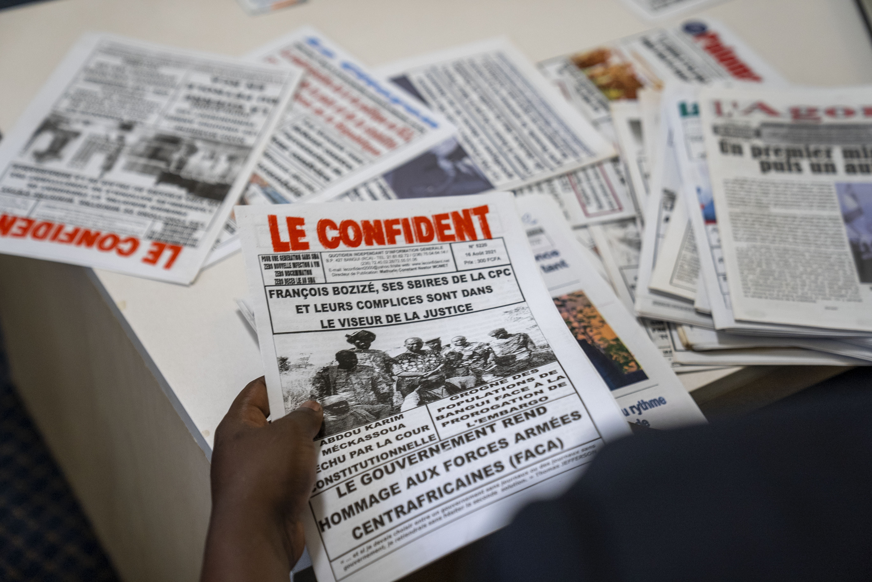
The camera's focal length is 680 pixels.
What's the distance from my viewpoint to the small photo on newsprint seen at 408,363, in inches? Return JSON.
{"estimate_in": 18.0}
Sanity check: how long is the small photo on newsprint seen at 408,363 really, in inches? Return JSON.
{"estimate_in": 7.0}
